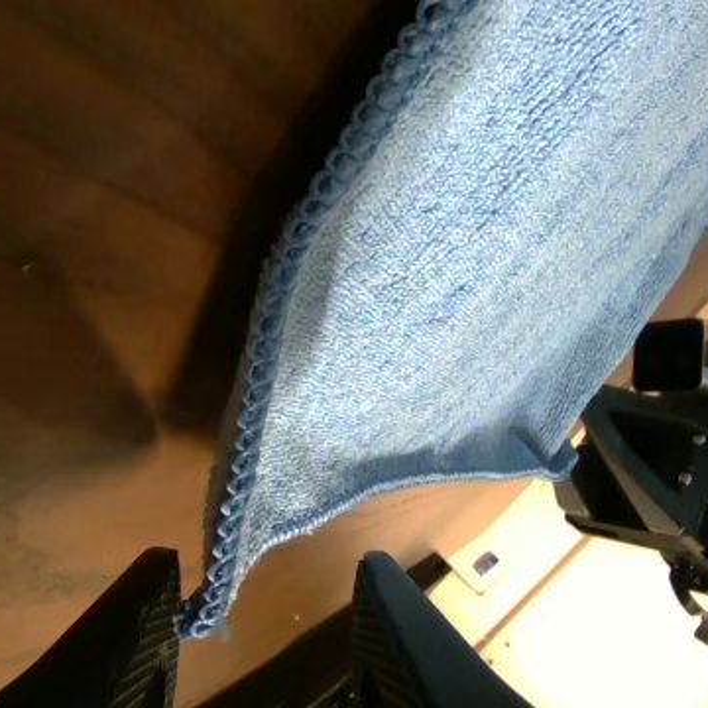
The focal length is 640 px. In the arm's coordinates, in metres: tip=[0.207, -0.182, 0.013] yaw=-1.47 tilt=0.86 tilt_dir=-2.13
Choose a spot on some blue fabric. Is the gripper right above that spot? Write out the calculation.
Blue fabric: at (569, 126)
Spot straight below the gripper: (151, 462)
Offset right in the image ~ 0.095 m
Offset up in the image ~ 0.026 m
Image right, in the arm's axes = (cos(yaw), sin(yaw)) = (cos(-1.47), sin(-1.47)) = (0.101, -0.995)
Image up, in the arm's axes = (-sin(yaw), cos(yaw)) = (0.995, 0.101)
Move = offset right * image right + offset up * image up = 0.095 * (0.101, -0.995) + 0.026 * (0.995, 0.101) = (0.035, -0.092) m
Goal = tip + move = (0.207, -0.182) + (0.035, -0.092) = (0.242, -0.274) m
Length of the move = sqrt(0.035**2 + (-0.092)**2) = 0.098 m
Lined up (within 0.02 m)? 0.098 >= 0.02, so no
